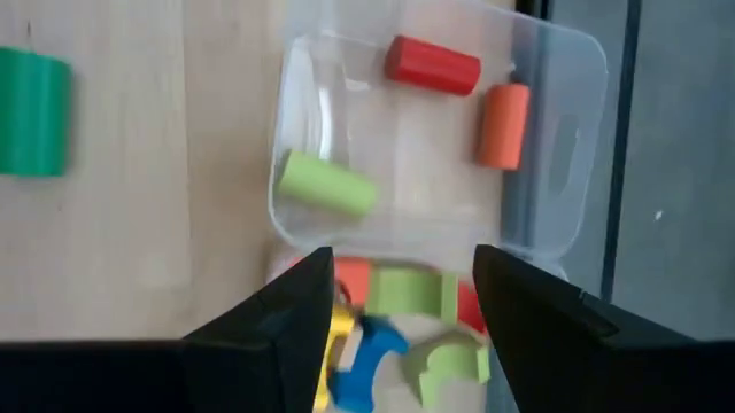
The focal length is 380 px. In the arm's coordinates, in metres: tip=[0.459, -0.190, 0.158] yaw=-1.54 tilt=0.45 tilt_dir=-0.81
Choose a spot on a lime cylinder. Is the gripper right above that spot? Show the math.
Lime cylinder: at (317, 182)
Where the gripper would land: (304, 219)
Offset right in the picture ≈ 0.003 m
Offset up in the picture ≈ 0.026 m
Picture right, in the arm's axes = (cos(yaw), sin(yaw)) = (cos(-1.54), sin(-1.54)) = (0.031, -1.000)
Picture up, in the arm's axes = (-sin(yaw), cos(yaw)) = (1.000, 0.031)
Move = offset right · picture right + offset up · picture up = 0.003 · (0.031, -1.000) + 0.026 · (1.000, 0.031) = (0.026, -0.002) m
Goal = tip + move = (0.459, -0.190) + (0.026, -0.002) = (0.485, -0.192) m
Distance to move = √(0.026² + (-0.002)²) = 0.026 m
Lined up (within 0.02 m)? 0.026 ≥ 0.02, so no
